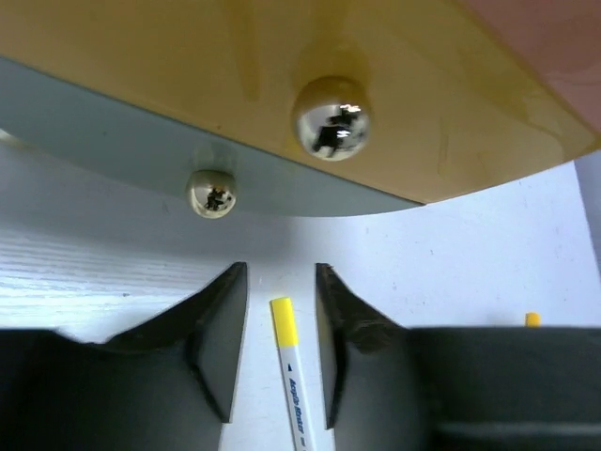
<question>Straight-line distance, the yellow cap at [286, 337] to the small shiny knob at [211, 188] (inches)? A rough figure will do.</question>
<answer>5</answer>
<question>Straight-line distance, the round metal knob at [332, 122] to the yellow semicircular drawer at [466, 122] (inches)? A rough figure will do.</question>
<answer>2</answer>
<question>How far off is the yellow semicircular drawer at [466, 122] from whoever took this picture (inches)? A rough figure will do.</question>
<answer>5</answer>
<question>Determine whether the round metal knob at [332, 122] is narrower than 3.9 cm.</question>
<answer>Yes</answer>
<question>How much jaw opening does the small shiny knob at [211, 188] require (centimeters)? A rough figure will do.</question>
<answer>2</answer>
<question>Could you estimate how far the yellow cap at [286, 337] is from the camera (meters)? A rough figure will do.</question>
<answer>0.23</answer>
